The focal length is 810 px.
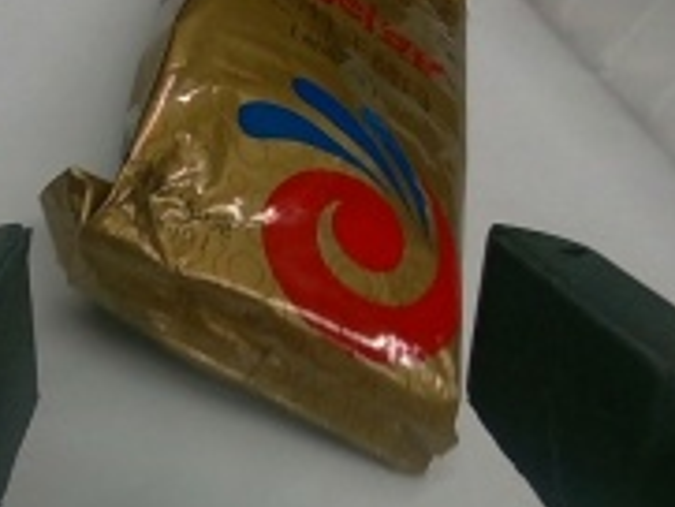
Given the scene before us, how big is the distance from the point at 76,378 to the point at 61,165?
0.053 metres

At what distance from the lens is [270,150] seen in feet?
0.503

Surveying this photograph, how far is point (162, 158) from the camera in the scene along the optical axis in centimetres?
14.1

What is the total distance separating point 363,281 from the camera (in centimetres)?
15.2

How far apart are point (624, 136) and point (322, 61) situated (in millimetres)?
164

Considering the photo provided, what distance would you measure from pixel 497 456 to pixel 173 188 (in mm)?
93

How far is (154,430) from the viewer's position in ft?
0.464

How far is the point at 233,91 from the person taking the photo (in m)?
0.156

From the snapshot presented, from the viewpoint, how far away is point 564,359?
9.2 centimetres

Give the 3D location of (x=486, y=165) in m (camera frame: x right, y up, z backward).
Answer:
(0.042, 0.025, -0.252)

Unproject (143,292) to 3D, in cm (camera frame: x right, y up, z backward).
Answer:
(-3.3, -0.7, -13.6)

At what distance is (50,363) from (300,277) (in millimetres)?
48

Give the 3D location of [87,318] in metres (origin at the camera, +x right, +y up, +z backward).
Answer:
(-0.048, -0.012, -0.149)

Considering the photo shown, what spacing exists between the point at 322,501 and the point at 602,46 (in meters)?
0.224

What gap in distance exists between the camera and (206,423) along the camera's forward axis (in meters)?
0.148

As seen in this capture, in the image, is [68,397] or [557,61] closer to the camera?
[68,397]

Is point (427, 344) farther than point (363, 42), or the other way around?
point (363, 42)

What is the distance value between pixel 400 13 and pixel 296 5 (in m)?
0.040

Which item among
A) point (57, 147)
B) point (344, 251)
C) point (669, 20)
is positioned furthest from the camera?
point (669, 20)

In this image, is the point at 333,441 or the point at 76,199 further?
the point at 333,441

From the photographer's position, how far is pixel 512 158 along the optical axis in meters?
0.261

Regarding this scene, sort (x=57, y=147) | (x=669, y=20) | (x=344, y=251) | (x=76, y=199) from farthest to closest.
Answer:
(x=669, y=20) → (x=57, y=147) → (x=344, y=251) → (x=76, y=199)

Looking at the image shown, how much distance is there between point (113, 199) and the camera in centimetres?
13.3
